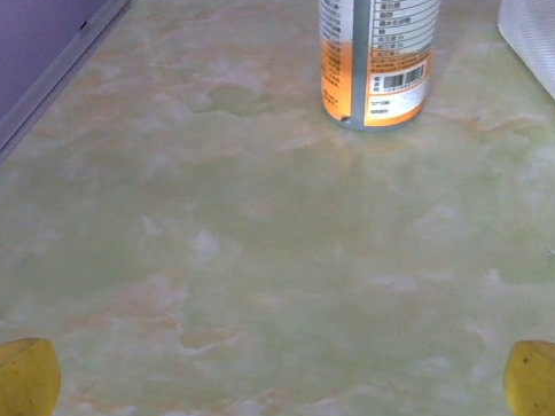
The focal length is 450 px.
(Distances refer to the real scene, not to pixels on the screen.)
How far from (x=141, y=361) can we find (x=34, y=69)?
303mm

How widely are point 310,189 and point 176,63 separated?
0.14m

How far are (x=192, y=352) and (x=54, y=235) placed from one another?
94mm

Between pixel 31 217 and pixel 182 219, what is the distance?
0.08 metres

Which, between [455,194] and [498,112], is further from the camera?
[498,112]

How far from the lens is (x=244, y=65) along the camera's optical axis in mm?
280

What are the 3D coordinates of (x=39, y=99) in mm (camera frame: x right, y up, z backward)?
(-180, 82, -335)

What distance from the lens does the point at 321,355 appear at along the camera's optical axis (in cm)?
16.0

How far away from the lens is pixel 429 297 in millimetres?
169

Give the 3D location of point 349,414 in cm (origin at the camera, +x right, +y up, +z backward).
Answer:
(2.3, -6.7, -14.7)

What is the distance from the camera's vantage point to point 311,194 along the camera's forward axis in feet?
0.68

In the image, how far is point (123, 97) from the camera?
274 millimetres

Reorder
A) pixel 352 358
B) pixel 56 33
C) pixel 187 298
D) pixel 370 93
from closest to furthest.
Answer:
pixel 352 358
pixel 187 298
pixel 370 93
pixel 56 33

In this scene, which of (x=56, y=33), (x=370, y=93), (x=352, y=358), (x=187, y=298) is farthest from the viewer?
(x=56, y=33)

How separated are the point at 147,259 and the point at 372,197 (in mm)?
102

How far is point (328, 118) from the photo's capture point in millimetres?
239

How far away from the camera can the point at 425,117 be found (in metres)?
0.23

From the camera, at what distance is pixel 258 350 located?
164mm

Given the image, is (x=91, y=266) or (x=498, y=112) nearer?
(x=91, y=266)

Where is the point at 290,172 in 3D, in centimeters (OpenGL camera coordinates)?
(0.6, 1.7, -21.8)

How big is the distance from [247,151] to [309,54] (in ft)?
0.30

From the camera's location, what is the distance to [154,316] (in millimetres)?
178

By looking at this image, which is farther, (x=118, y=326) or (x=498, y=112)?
(x=498, y=112)
